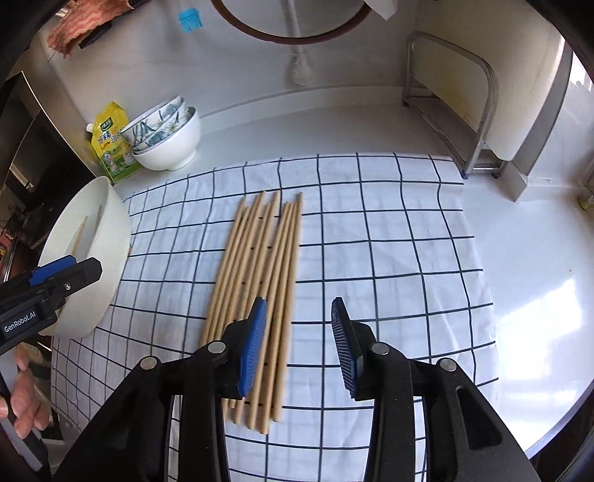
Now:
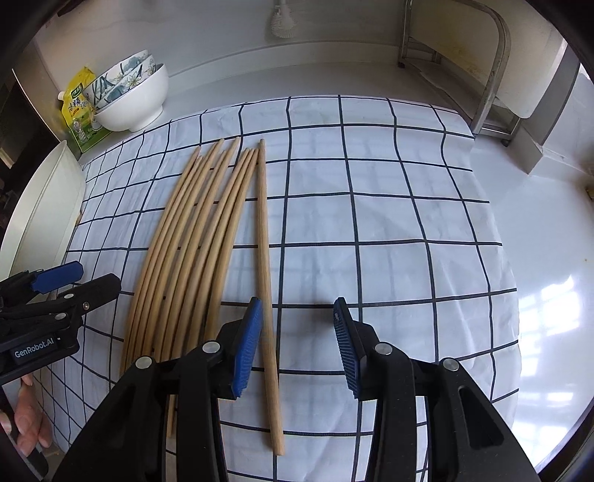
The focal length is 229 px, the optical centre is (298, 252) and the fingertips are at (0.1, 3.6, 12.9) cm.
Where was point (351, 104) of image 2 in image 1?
[367, 163]
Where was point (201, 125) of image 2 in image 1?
[244, 177]
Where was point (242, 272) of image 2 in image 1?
[296, 301]
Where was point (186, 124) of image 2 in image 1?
[230, 175]
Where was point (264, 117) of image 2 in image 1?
[298, 175]
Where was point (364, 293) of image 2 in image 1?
[379, 311]
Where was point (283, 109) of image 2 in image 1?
[314, 168]
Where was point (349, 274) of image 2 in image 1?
[369, 299]
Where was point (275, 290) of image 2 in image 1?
[320, 313]
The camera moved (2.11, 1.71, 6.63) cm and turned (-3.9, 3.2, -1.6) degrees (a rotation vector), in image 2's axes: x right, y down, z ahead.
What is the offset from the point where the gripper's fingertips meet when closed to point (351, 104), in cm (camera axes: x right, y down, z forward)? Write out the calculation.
Same point in image 1: (367, 163)
Lens distortion: too large to triangulate
Depth by eye: about 16.9 cm
Right of the camera: about 4.8 cm
Down from the camera: about -13.3 cm
From the fingertips = (right, down, depth) - fingertips = (4.8, -13.3, 16.9) - (0.1, 3.6, 12.9) = (4.7, -16.9, 4.0) cm
If I closed now, would that point be between the fingertips? no
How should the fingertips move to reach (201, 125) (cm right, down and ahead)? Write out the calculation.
Same point in image 1: (244, 177)
Lens distortion: too large to triangulate
Depth by eye: about 19.6 cm
Right of the camera: about -10.0 cm
Down from the camera: about -13.2 cm
From the fingertips = (right, down, depth) - fingertips = (-10.0, -13.2, 19.6) - (0.1, 3.6, 12.9) = (-10.1, -16.8, 6.7) cm
If I closed now, would that point be between the fingertips? no
